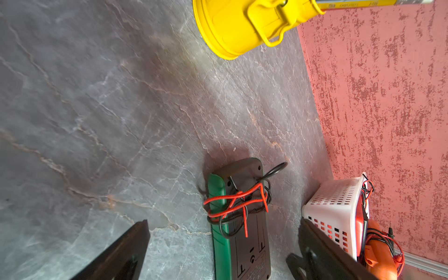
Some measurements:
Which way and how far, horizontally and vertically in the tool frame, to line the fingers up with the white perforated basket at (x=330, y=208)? Move the gripper 9.1 in to the right and 7.4 in down.
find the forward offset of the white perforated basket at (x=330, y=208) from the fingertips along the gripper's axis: About 6.9 in, forward only.
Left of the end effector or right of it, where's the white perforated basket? right
